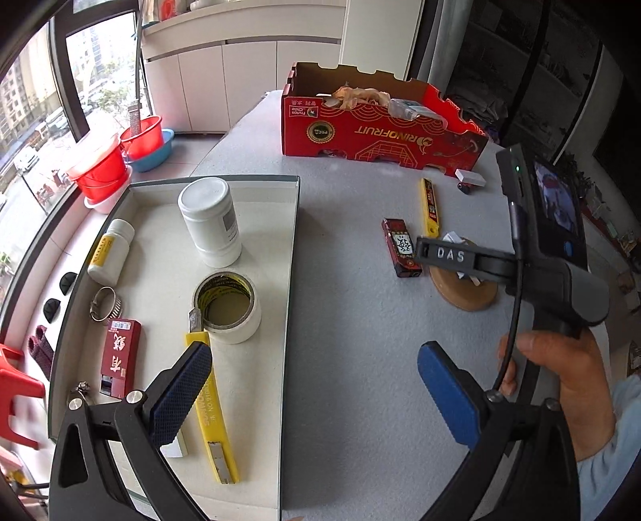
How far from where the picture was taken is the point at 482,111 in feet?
2.29

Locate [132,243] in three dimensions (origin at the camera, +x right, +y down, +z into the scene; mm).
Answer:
(-194, -33, 208)

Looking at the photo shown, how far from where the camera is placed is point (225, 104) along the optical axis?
1.03 metres

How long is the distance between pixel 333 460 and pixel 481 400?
12.4 cm

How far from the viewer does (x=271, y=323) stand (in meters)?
0.18

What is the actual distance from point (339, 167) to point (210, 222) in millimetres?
201

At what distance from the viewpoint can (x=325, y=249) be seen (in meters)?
0.23

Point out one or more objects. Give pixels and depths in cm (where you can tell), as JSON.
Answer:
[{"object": "cloth-covered table", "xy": [353, 321], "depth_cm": 19.3}, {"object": "yellow utility knife", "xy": [212, 409], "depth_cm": 12.8}, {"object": "white tray", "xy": [288, 241]}]

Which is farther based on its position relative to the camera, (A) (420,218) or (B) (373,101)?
(B) (373,101)

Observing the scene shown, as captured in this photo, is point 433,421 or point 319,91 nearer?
point 433,421

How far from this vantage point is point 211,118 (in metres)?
1.11

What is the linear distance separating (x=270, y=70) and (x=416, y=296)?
1186 mm

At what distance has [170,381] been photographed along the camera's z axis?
74mm

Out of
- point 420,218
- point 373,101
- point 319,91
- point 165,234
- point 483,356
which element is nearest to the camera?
point 483,356

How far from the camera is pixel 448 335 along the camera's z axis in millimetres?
190

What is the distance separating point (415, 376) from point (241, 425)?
0.447 feet

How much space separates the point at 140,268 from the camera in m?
0.20

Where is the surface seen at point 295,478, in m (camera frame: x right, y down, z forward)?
(-0.014, 0.143, 0.127)
